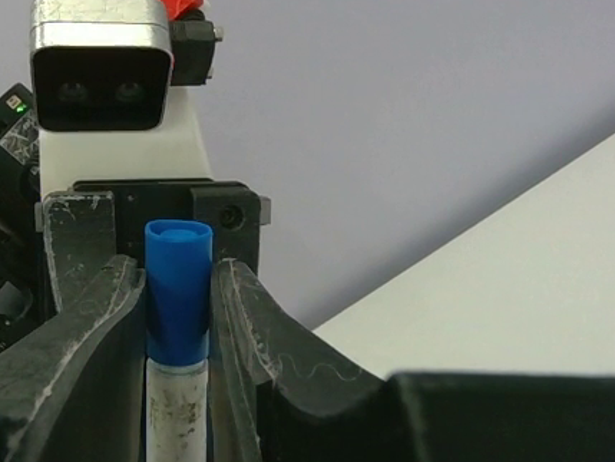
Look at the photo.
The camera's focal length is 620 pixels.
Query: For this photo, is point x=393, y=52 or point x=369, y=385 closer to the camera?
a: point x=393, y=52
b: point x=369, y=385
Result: b
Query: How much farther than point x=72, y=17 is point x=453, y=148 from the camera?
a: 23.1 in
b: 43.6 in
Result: a
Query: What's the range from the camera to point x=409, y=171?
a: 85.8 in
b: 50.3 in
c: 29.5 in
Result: c
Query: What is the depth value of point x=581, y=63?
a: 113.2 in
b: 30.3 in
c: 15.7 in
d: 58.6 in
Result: b
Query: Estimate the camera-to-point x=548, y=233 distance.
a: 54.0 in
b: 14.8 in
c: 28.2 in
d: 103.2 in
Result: c
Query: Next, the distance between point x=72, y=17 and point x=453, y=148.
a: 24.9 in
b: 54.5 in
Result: a
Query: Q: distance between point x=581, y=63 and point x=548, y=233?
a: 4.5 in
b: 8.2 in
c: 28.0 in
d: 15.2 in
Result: b
